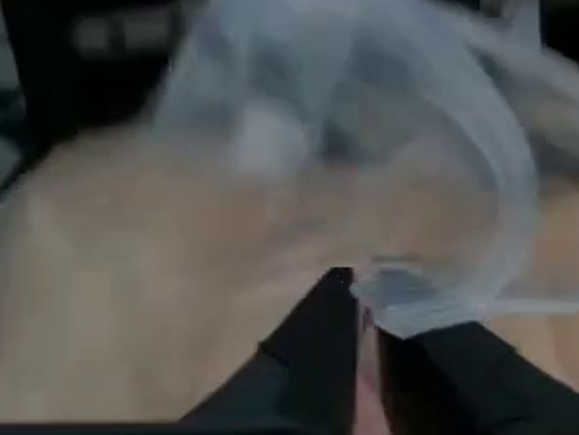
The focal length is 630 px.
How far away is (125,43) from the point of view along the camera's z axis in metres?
0.190

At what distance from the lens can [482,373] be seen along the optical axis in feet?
0.223

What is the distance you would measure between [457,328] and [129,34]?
14.5cm

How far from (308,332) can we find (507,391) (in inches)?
0.98

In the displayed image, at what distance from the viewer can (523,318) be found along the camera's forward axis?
43.0cm

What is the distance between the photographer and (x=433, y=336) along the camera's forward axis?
0.078 m

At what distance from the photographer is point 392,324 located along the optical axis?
8.7 centimetres

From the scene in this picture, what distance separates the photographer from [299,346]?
0.076m

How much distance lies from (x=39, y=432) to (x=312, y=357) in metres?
0.039

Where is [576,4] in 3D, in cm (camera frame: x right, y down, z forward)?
(7.8, -5.8, 16.7)

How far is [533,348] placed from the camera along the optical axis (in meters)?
0.411

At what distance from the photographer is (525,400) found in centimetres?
6.3

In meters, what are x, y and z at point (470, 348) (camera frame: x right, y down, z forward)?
(0.021, 0.015, 0.075)

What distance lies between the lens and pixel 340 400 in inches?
2.52

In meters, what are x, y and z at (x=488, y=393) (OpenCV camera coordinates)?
(0.020, 0.018, 0.064)
